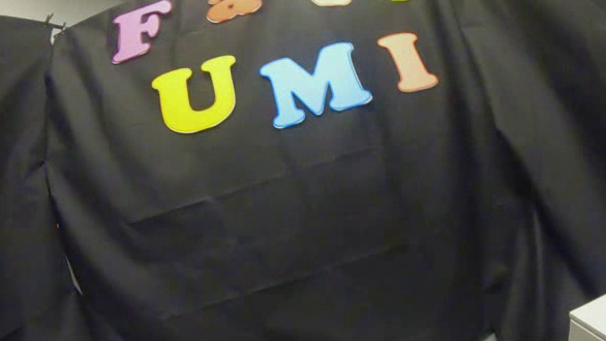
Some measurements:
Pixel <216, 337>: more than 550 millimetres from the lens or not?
yep
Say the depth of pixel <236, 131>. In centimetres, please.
118.1 centimetres
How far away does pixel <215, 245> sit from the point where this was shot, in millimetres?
1120 millimetres
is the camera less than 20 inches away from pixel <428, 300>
nope
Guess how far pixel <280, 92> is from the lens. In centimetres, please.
120.0 centimetres
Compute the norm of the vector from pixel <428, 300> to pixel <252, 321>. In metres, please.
0.654 metres
